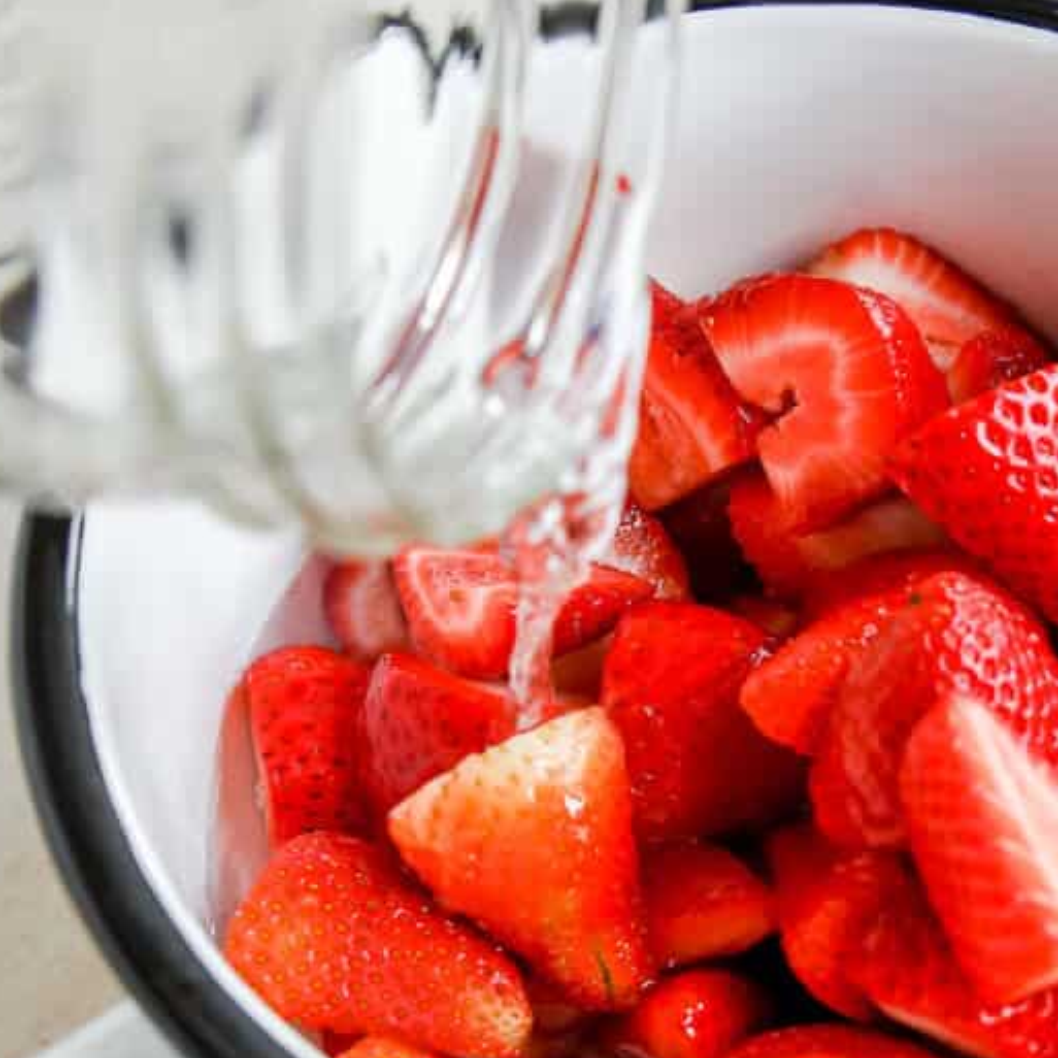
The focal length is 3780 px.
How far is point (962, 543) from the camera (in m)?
0.401
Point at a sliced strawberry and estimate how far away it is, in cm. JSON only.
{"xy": [1042, 504], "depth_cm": 39.2}
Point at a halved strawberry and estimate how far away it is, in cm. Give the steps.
Pixel: (541, 854)
Opposite edges: (481, 751), (627, 1005)
Size in the image = sqrt((627 - 481)^2 + (1005 - 751)^2) = 293 px
Real size ≈ 2.9 cm
Distance = focal length * real size / size in the image = 3780 * 2.9 / 293 = 37.4 cm
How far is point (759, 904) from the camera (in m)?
0.391
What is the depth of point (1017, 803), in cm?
36.8
